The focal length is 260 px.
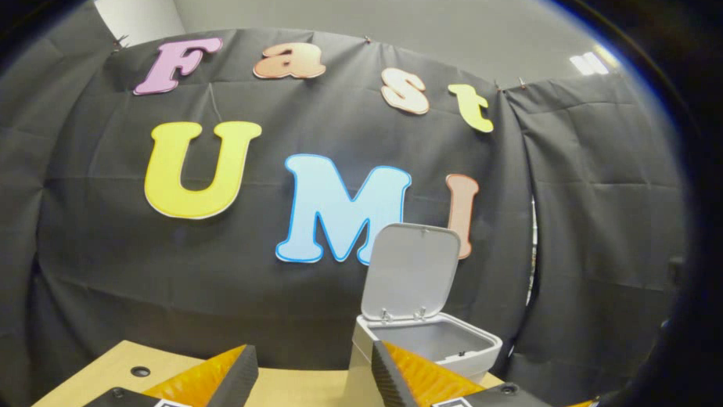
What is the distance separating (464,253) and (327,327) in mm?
536

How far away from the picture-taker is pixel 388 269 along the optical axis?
0.45 m

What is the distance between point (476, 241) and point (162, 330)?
1.09 metres

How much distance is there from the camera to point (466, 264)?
0.81 metres

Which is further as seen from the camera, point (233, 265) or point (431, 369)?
point (233, 265)

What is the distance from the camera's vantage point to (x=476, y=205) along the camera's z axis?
87.5 centimetres

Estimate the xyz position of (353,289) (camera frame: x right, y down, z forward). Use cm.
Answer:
(-1.7, 27.7, 67.4)

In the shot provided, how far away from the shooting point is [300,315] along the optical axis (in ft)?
2.02

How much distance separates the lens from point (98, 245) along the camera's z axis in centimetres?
41.8

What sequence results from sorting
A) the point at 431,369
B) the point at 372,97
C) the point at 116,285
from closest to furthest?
the point at 431,369 < the point at 116,285 < the point at 372,97

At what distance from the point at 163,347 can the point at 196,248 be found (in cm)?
39.0

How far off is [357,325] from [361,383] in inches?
4.89

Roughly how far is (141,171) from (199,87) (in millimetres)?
364

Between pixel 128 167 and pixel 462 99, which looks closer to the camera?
pixel 128 167

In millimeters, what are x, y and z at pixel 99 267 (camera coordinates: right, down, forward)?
(-758, 176, 407)

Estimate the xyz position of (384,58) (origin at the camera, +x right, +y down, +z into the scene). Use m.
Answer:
(0.134, -0.693, 0.891)

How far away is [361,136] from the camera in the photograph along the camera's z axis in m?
0.76

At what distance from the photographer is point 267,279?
0.60 meters

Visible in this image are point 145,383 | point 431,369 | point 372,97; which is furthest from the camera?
point 372,97

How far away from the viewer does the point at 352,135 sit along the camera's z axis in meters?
0.75

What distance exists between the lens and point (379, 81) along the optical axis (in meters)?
0.84

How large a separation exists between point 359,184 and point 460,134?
511mm
